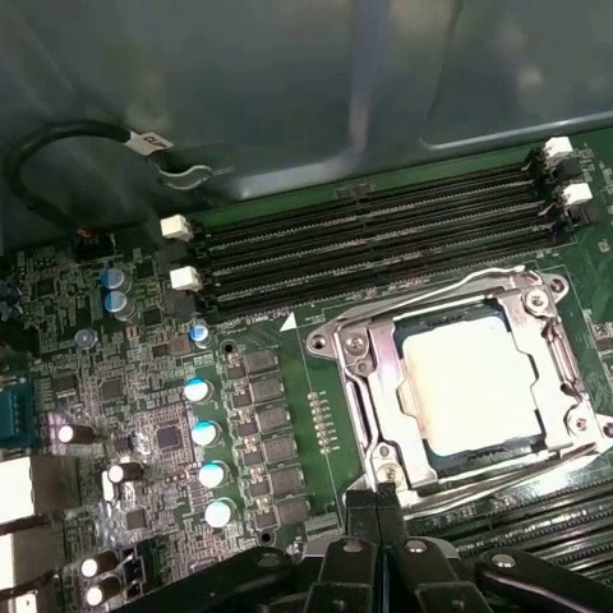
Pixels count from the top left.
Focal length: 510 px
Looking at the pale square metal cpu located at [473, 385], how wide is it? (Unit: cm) Just about 5.0 centimeters.
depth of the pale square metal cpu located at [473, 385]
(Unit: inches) It's about 6.9 inches away.
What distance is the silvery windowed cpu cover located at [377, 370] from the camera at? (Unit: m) That's 0.178 meters.
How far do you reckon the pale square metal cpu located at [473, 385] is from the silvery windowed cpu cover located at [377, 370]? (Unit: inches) They're about 1.3 inches apart.
